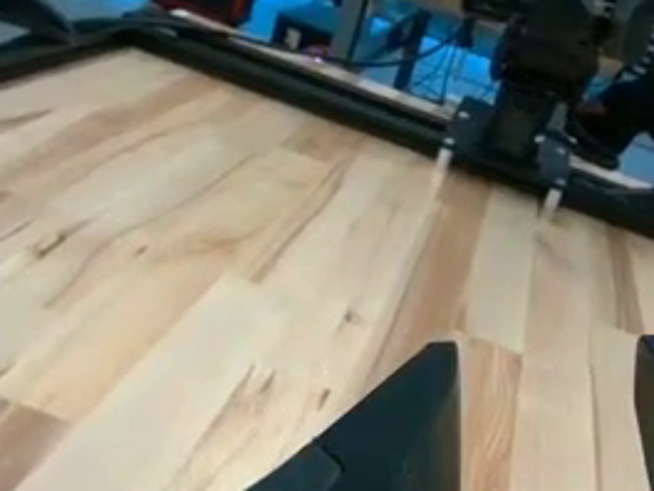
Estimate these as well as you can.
Please verify whether the lens is less than 40 centimetres from the spot at (102,117). Yes or no?
No.
Which is nearest the camera out of the spot at (476,291) and the spot at (615,264)?
Pretty sure it's the spot at (476,291).
Is the spot at (328,224) at less than 33 centimetres from the camera? Yes or no?
No.
The spot at (271,231) and the spot at (444,274): distance?
Straight line: 11.7 centimetres.
How far away from the viewer does the spot at (444,274) sit?
About 53.4 centimetres from the camera.
Depth estimate for the spot at (271,231), please.
About 52.3 centimetres.
What's the range from the camera to the spot at (144,150)?
It's roughly 58.4 centimetres from the lens.
